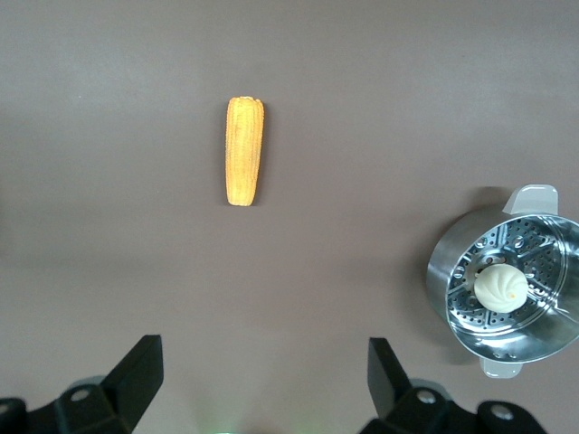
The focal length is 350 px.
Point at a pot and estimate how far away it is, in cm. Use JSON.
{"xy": [523, 235], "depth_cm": 56.3}
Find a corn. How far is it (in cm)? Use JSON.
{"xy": [244, 133], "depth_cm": 48.3}
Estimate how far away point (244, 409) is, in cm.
64.6
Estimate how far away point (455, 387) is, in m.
0.641
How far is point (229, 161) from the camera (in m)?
0.499
